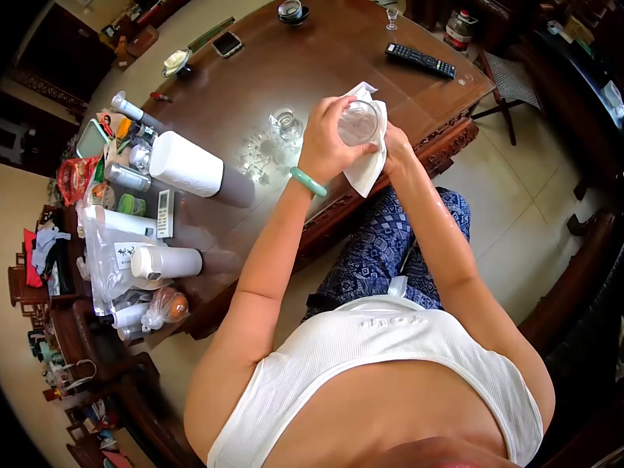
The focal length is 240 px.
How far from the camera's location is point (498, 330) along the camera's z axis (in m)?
0.202

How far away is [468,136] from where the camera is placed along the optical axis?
0.609m

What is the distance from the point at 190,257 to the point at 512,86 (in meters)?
1.315

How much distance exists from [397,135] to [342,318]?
281mm

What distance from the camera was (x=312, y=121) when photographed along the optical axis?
0.331 meters

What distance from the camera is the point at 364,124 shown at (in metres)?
0.380

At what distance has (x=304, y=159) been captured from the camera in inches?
13.56

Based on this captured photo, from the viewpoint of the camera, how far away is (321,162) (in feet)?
1.108

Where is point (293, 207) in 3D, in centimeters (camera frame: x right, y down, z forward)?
(-2.8, -3.8, 34.8)

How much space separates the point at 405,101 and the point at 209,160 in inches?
17.28

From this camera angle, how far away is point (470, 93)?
39.5 centimetres

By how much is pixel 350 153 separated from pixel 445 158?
1.564 feet

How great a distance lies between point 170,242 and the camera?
21.19 inches

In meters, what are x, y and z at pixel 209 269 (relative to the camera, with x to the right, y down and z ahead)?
(-0.234, 0.082, 0.509)

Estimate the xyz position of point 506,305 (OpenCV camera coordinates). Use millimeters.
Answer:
(1162, 445, 1047)

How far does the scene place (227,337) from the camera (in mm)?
258
